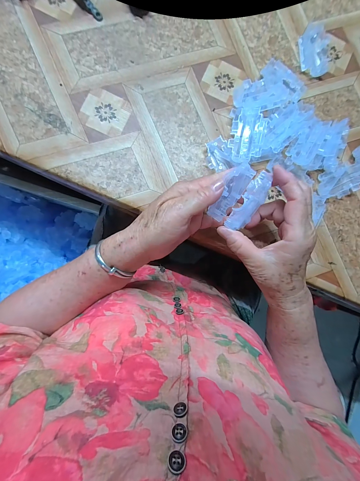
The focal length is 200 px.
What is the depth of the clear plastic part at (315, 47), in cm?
30.5
